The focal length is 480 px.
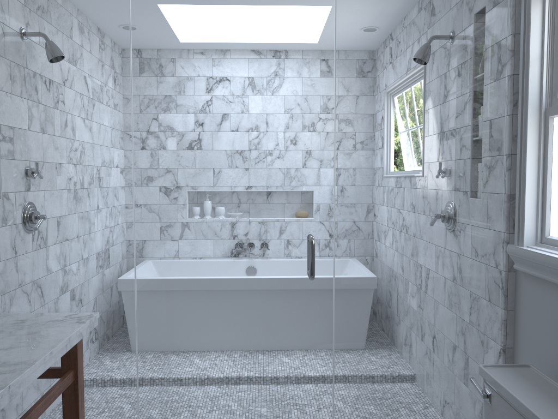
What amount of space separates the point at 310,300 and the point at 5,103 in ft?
12.5

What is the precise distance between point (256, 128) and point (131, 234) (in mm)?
2158

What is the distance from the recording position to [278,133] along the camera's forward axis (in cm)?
654

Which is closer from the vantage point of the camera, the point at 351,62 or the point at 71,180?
the point at 71,180

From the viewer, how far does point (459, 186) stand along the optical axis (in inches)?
198

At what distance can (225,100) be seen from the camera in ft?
21.9

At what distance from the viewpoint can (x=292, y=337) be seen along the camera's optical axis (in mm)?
4974

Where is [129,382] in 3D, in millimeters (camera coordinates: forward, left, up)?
(4514, 1397, -1611)

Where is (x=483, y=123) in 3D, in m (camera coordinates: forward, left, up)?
(5.16, -2.18, 0.92)

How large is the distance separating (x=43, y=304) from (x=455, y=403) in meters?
3.90

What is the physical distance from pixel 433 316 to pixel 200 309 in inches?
92.3

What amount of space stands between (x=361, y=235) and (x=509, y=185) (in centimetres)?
424

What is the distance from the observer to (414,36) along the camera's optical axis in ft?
20.6

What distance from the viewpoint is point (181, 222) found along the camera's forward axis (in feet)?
19.8

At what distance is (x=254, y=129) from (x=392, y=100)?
6.28 ft

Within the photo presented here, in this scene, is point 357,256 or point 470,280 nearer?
point 470,280

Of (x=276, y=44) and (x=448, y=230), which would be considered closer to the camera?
(x=448, y=230)

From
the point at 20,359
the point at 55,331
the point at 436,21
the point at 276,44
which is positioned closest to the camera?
the point at 20,359

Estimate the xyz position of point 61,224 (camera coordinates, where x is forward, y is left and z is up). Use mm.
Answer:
(4998, 2252, -155)

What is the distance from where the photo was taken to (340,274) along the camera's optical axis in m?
5.95

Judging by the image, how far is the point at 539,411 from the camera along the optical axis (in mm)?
1411

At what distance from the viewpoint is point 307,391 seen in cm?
438

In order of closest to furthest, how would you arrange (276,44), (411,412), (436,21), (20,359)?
(20,359), (411,412), (436,21), (276,44)
